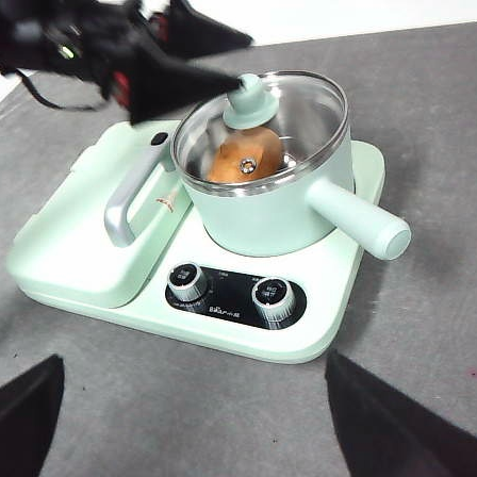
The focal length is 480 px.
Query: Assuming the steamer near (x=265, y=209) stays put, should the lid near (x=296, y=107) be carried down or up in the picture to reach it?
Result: down
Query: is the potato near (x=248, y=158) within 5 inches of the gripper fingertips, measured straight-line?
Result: no
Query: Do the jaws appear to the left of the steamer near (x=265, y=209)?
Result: yes
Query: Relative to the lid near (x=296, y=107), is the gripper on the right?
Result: no
